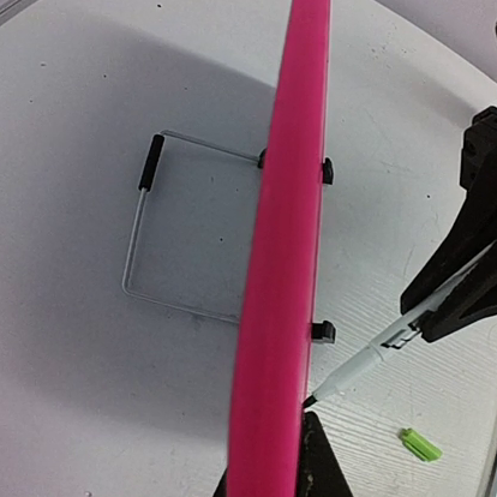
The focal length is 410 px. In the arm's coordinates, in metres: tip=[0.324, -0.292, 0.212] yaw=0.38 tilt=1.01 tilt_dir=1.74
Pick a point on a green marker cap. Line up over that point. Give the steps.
Green marker cap: at (412, 438)
Where the gripper would land: (198, 428)
Error right in the image ≈ 0.180 m
Error up in the image ≈ -0.013 m
Image right, in the arm's axes = (cos(yaw), sin(yaw)) = (cos(0.38), sin(0.38)) = (0.929, 0.371)
Image up, in the arm's axes = (-sin(yaw), cos(yaw)) = (-0.371, 0.929)
Move = error right * image right + error up * image up = 0.180 * (0.929, 0.371) + (-0.013) * (-0.371, 0.929) = (0.172, 0.055) m
Goal = tip + move = (0.324, -0.292) + (0.172, 0.055) = (0.496, -0.237) m
Length of the move = sqrt(0.172^2 + 0.055^2) = 0.181 m
Lined up already (within 0.02 m)? 0.181 >= 0.02, so no
